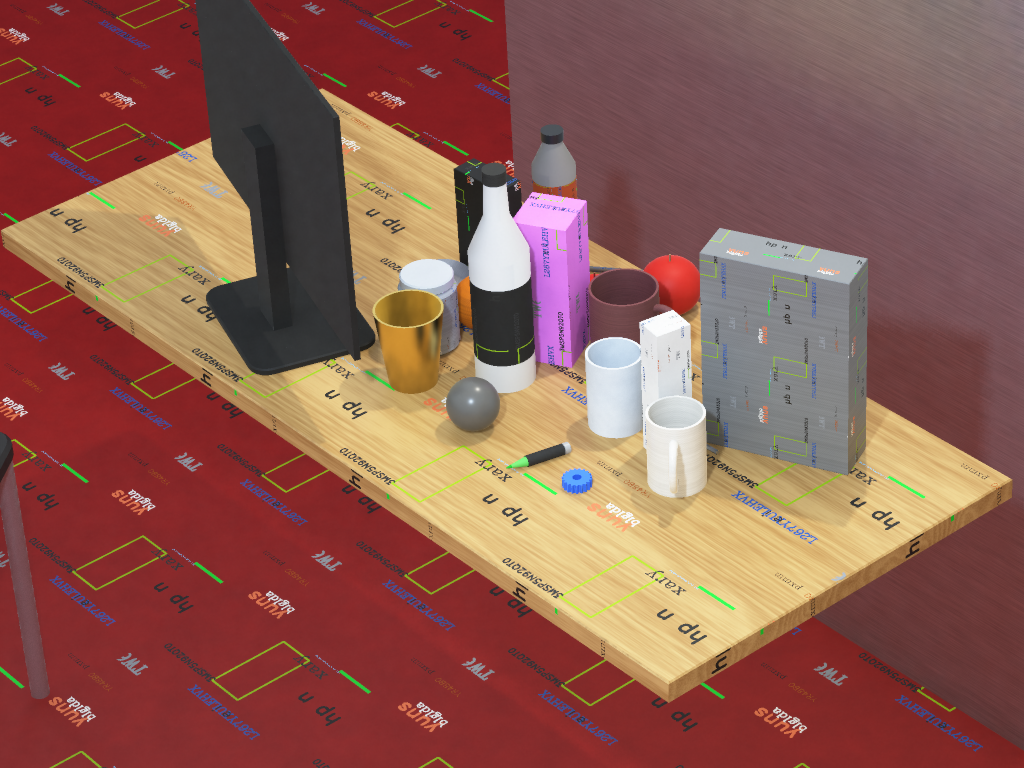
Distance from the spot at [506, 315] to the box located at [558, 275] in metres? Format: JSON
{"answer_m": 0.09}
6 m — is the box located at [558, 275] closer than that to the camera? Format: JSON
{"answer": true}
I want to know how far the marker located at [542, 455] is from the mug located at [614, 387]. I need it in metres. Format: JSON
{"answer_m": 0.12}
I need to know: is the marker located at [542, 455] over 8.2 m from the camera? Format: JSON
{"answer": false}
Is the spot at [525, 193] at less than 10 m from the camera? Format: JSON
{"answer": true}
